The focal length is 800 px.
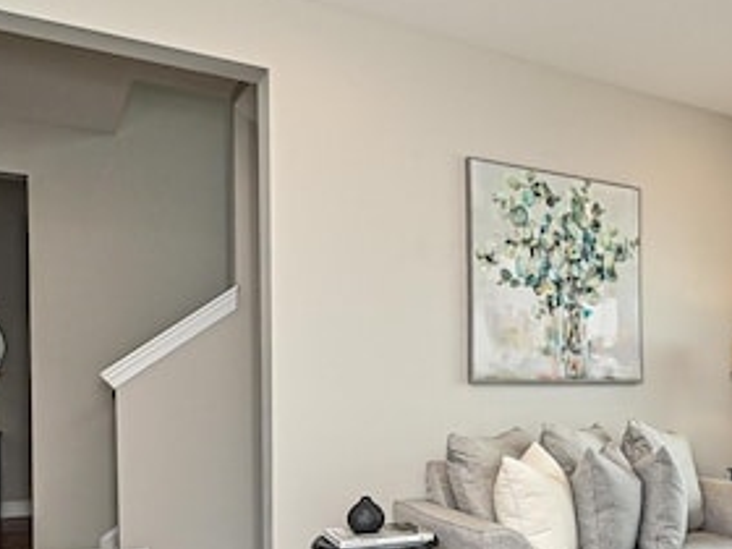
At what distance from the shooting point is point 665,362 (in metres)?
4.34

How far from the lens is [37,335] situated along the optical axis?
18.1 feet

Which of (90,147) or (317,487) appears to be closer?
(317,487)

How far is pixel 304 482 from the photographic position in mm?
3485

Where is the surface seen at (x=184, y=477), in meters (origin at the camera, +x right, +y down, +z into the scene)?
(-0.98, 1.15, 4.64)

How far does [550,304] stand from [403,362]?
87 cm

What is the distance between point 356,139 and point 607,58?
4.53ft

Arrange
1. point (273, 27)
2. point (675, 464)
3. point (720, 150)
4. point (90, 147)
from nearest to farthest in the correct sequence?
point (675, 464) < point (273, 27) < point (720, 150) < point (90, 147)

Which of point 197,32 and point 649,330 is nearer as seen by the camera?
point 197,32

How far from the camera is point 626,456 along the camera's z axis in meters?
3.36

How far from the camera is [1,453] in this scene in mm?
7952

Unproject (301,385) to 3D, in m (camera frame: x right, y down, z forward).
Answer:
(-0.25, 0.49, 3.54)

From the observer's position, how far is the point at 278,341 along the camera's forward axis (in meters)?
3.53

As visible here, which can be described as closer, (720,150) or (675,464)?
(675,464)

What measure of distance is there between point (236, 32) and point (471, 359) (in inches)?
67.5

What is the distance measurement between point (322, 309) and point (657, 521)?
1.70 meters

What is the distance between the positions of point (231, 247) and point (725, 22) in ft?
11.2

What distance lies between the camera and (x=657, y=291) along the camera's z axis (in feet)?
14.4

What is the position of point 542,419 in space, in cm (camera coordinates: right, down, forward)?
(92, 75, 400)

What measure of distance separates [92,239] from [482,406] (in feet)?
9.92

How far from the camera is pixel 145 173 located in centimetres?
585

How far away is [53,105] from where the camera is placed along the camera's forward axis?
5272 millimetres

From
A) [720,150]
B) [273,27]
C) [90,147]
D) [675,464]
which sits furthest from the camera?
[90,147]
